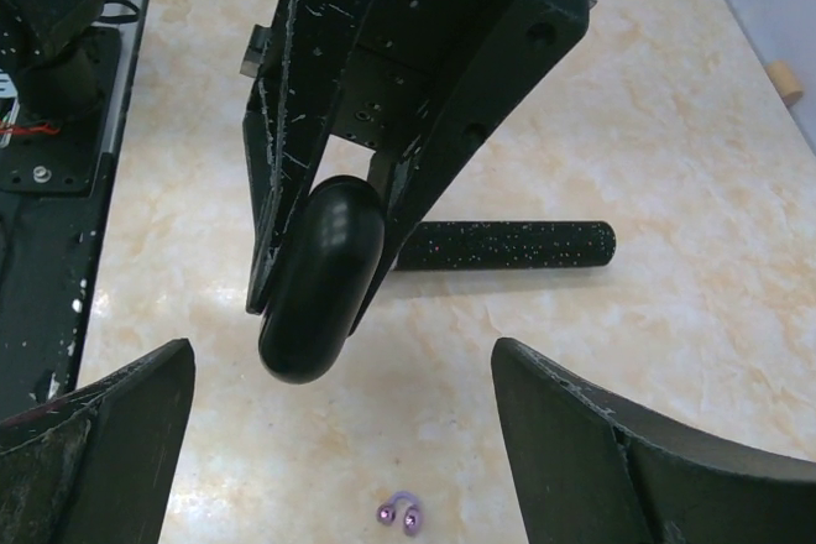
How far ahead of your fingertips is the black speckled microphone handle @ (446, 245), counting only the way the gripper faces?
Estimated 20.8 cm.
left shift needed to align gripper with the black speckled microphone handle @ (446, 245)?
No.
